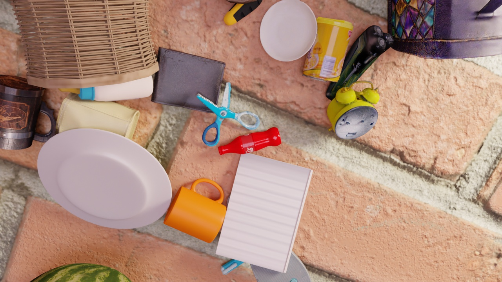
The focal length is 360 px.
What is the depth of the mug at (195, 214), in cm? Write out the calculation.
Opposite edges: (212, 180), (189, 235)
Actual size ≈ 11.5 cm
Size in pixels = sqrt((212 - 189)^2 + (235 - 180)^2) = 60 px
Distance = focal length * actual size / size in pixels = 360 * 11.5 / 60 = 69.0 cm
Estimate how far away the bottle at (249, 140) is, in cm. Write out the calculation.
Opposite edges: (218, 151), (279, 134)
Actual size ≈ 12.1 cm
Size in pixels = sqrt((279 - 218)^2 + (151 - 134)^2) = 63 px
Distance = focal length * actual size / size in pixels = 360 * 12.1 / 63 = 69.1 cm
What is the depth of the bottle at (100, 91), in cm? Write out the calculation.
Opposite edges: (60, 90), (152, 78)
Actual size ≈ 15.5 cm
Size in pixels = sqrt((152 - 60)^2 + (90 - 78)^2) = 93 px
Distance = focal length * actual size / size in pixels = 360 * 15.5 / 93 = 60.0 cm
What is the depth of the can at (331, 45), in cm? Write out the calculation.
Opposite edges: (335, 19), (318, 79)
Actual size ≈ 11.1 cm
Size in pixels = sqrt((335 - 318)^2 + (79 - 19)^2) = 62 px
Distance = focal length * actual size / size in pixels = 360 * 11.1 / 62 = 64.5 cm
